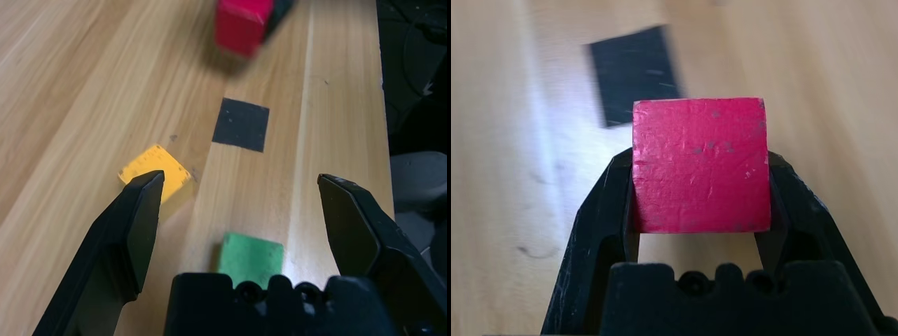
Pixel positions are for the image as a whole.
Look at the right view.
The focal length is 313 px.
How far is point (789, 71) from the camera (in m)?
0.171
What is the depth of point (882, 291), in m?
0.149
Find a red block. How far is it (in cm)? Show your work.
Position in the image: (699, 163)
Edge pixels: (632, 167), (767, 164)
Span in pixels = √((767 − 632)² + (167 − 164)²) = 135 px
True span ≈ 4.0 cm
Distance = focal length × true span / span in pixels = 313 × 4.0 / 135 = 9.3 cm
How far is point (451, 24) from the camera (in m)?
0.188
